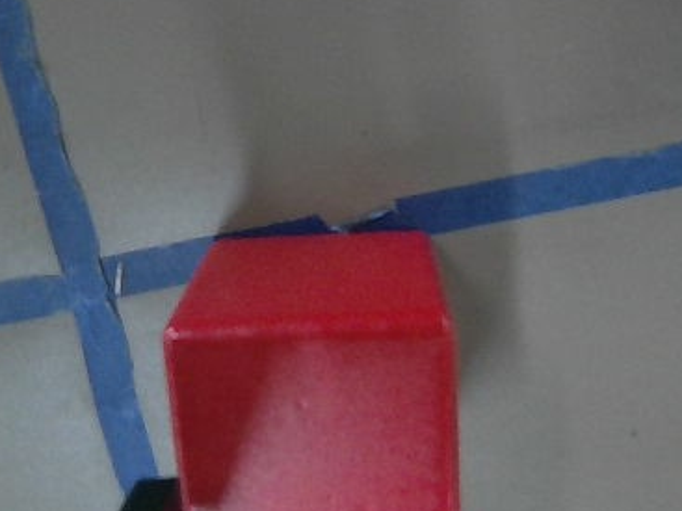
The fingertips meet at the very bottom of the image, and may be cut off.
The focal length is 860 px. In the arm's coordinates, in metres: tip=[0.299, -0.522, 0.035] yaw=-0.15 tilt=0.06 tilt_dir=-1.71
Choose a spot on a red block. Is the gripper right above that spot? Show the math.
Red block: at (318, 413)
Going straight down, the gripper lands at: (439, 491)
Error right in the image ≈ -0.021 m
Error up in the image ≈ 0.020 m
Image right, in the arm's axes = (cos(yaw), sin(yaw)) = (cos(-0.15), sin(-0.15)) = (0.989, -0.149)
Image up, in the arm's axes = (-sin(yaw), cos(yaw)) = (0.149, 0.989)
Move = error right × image right + error up × image up = -0.021 × (0.989, -0.149) + 0.020 × (0.149, 0.989) = (-0.018, 0.023) m
Goal = tip + move = (0.299, -0.522) + (-0.018, 0.023) = (0.281, -0.499) m
Distance to move = √((-0.018)² + 0.023²) = 0.029 m
Lined up (within 0.02 m)? 0.029 ≥ 0.02, so no
